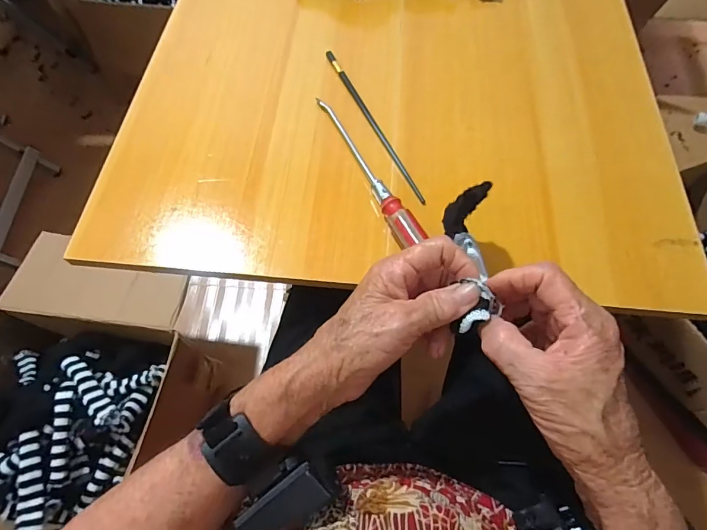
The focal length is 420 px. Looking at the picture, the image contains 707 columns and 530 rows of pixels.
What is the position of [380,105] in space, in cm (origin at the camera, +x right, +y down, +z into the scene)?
(3.1, -18.3, 47.8)

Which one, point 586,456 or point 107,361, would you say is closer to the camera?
point 586,456

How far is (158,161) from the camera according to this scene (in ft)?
1.443

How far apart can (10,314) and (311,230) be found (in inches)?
22.12

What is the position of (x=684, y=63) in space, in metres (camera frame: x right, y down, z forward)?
(0.972, -0.592, 1.231)

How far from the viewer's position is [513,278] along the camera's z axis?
0.874 feet

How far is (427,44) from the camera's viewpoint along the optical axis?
531mm

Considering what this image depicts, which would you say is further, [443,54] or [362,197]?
[443,54]

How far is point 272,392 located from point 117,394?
0.434m

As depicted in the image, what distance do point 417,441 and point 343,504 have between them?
0.143m

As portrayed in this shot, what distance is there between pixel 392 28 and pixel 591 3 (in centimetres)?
27.0

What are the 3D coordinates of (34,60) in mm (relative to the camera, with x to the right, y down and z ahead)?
(-964, -617, 1265)

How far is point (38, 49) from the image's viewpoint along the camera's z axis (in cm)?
126.6

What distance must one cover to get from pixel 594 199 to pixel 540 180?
0.055 metres

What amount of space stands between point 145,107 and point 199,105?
60 millimetres

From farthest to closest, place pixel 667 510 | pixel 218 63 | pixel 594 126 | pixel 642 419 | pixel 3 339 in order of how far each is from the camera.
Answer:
1. pixel 642 419
2. pixel 3 339
3. pixel 218 63
4. pixel 594 126
5. pixel 667 510

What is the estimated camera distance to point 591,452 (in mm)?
223

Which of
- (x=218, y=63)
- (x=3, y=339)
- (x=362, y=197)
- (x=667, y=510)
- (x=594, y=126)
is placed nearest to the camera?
(x=667, y=510)

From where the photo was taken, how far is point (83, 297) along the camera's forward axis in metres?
0.659

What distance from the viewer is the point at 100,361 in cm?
64.0

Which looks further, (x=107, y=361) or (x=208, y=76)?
(x=107, y=361)

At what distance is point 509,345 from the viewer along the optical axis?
247 mm

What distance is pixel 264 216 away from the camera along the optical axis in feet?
1.337
